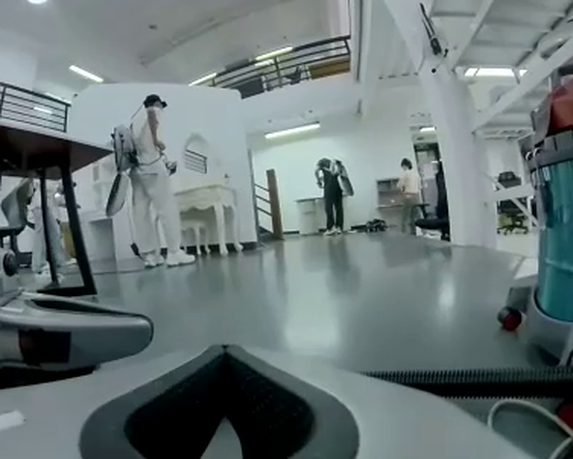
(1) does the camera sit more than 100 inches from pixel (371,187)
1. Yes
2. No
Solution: 1
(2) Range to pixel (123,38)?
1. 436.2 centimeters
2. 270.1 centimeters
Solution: 1
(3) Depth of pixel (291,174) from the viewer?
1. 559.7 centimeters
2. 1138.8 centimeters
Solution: 1
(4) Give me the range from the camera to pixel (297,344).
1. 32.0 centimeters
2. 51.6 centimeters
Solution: 2
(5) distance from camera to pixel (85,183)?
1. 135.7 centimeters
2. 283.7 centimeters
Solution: 2
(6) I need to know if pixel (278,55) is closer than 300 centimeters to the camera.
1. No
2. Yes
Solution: 1
